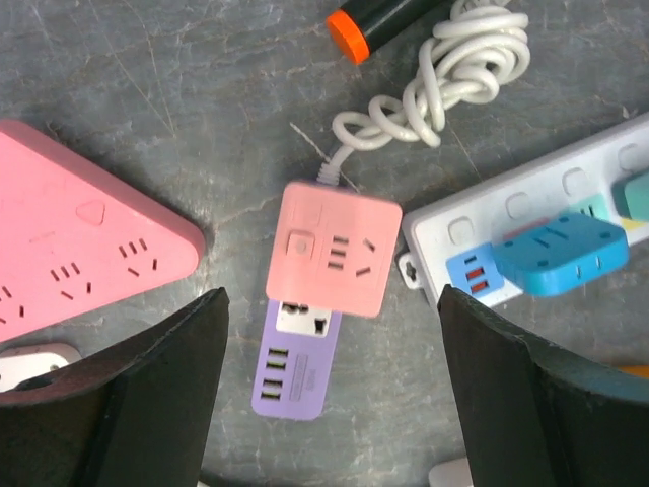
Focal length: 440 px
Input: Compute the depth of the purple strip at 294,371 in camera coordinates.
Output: The depth is 11.4 inches.
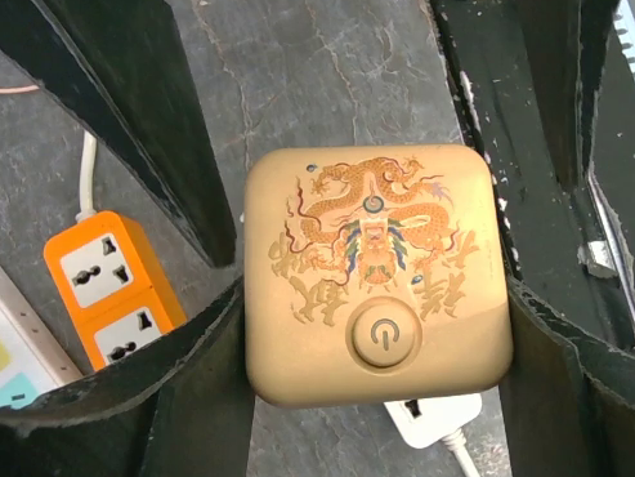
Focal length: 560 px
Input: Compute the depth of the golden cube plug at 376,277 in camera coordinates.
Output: The depth is 4.6 inches.
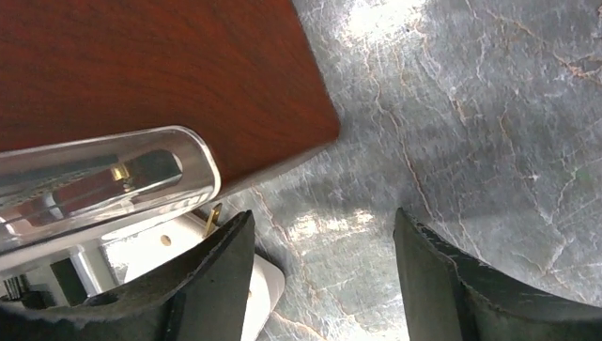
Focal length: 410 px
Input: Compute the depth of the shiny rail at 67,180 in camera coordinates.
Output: The depth is 2.6 inches.
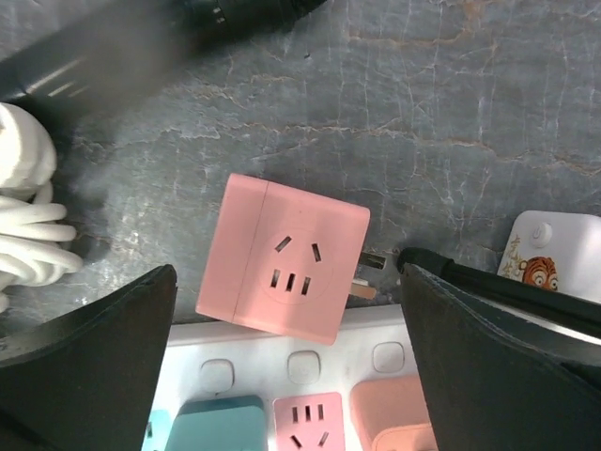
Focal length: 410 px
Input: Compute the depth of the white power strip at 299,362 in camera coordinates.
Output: The depth is 7.7 inches.
